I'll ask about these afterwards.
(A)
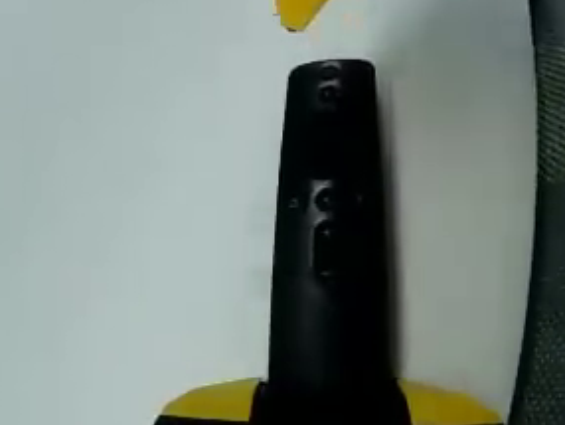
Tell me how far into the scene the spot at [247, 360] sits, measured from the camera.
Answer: 137 mm.
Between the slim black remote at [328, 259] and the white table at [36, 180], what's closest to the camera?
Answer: The slim black remote.
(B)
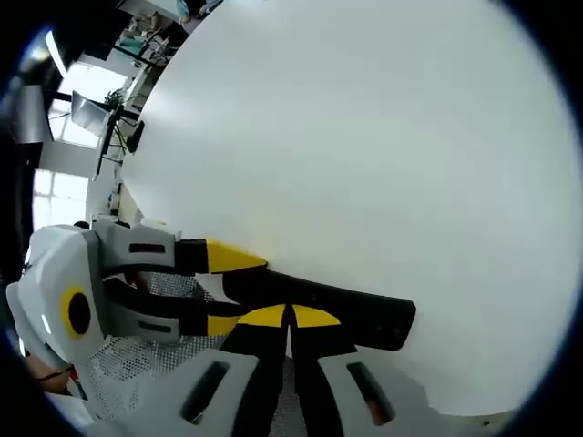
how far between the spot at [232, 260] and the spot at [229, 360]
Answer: 58 mm.
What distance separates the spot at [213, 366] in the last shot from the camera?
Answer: 48 mm.
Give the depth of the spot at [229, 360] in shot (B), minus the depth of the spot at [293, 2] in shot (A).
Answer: -60 mm.
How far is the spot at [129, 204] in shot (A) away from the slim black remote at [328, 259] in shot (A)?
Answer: 95 mm.
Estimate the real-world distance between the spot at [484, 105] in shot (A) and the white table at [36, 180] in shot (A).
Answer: 216 mm.
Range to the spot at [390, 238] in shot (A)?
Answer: 148 mm.
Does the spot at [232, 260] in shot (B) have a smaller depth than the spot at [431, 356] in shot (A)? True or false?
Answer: True.
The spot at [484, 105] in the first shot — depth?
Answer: 165 mm.
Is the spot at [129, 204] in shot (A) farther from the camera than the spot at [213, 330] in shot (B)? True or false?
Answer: True.
